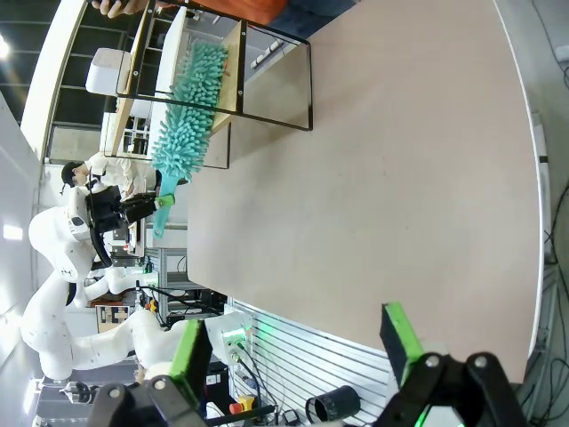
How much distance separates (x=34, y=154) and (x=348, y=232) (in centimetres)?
596.2

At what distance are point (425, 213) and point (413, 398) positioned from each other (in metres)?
0.34

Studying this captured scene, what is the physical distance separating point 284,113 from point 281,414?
2.892ft

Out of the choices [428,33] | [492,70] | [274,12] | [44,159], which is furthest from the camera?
[44,159]

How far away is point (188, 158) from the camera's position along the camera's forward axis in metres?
0.59

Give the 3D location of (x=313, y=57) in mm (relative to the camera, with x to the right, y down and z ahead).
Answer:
(59, -337, 606)

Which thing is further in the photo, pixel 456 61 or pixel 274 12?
pixel 274 12

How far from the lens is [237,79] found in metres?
0.51

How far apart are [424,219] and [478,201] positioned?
8.2 cm

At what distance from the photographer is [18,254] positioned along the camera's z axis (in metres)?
3.71

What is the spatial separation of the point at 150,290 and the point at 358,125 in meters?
2.61

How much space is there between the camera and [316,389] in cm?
76.8

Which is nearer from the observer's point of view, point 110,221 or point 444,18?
point 444,18

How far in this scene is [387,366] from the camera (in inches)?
23.24

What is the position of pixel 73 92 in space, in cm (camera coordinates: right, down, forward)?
(-399.0, -239.5, 474.6)

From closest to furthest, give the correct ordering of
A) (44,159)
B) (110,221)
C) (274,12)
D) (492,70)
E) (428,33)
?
1. (492,70)
2. (428,33)
3. (110,221)
4. (274,12)
5. (44,159)

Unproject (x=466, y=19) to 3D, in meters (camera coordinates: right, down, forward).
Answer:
(0.245, -0.270, 0.320)

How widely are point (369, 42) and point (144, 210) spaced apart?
536 millimetres

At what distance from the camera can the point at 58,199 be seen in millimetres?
4998

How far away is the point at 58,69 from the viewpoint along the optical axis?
4417 mm

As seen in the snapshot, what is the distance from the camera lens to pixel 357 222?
496 mm

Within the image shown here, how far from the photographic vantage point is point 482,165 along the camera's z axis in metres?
0.32

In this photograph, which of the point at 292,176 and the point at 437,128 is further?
the point at 292,176
